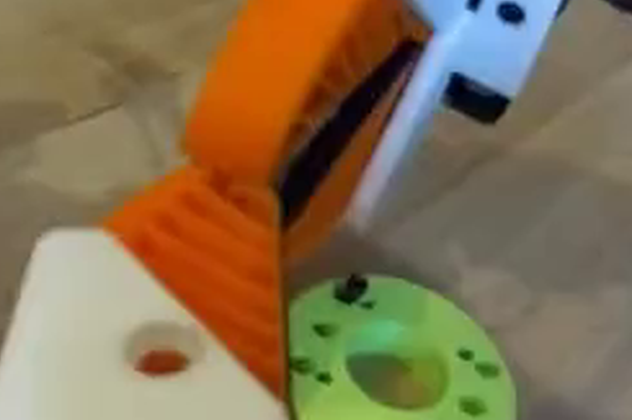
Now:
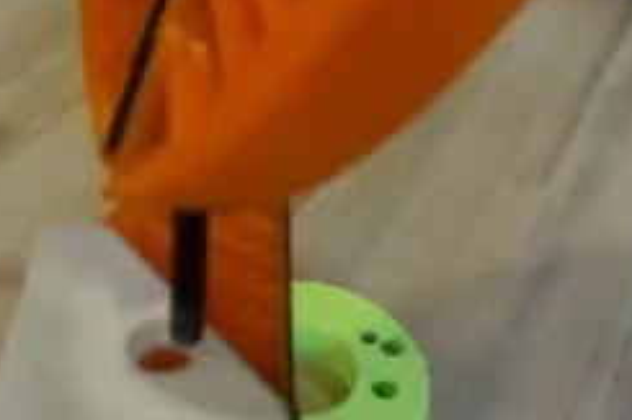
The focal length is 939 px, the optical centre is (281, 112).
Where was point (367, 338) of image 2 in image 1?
[463, 355]
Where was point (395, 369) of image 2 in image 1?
[486, 389]
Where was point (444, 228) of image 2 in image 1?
[551, 270]
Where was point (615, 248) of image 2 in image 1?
out of view
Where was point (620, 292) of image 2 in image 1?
out of view
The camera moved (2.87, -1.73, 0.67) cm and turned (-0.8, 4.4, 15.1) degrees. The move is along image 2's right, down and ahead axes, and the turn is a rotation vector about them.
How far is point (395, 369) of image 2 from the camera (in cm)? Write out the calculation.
In image 1: (486, 389)
Lens distortion: small
With the camera's turn undone = (486, 389) rotated by (0.8, -4.4, -15.1) degrees = (473, 318)
Parallax in x = 473 - 395 = 78 px
Pixels from centre = 473 - 281 = 192 px
Depth = (focal length × move right - pixels from centre × move ahead) / parallax = (939 × 2.87 - 192 × 0.67) / 78 = (2694.93 - 128.64) / 78 = 2566.29 / 78 = 32.9 cm
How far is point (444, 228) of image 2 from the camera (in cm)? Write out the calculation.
In image 1: (551, 270)
Lens distortion: small
With the camera's turn undone = (551, 270) rotated by (0.8, -4.4, -15.1) degrees = (504, 189)
Parallax in x = 504 - 444 = 60 px
Pixels from centre = 504 - 281 = 223 px
Depth = (focal length × move right - pixels from centre × move ahead) / parallax = (939 × 2.87 - 223 × 0.67) / 60 = (2694.93 - 149.41) / 60 = 2545.52 / 60 = 42.4 cm
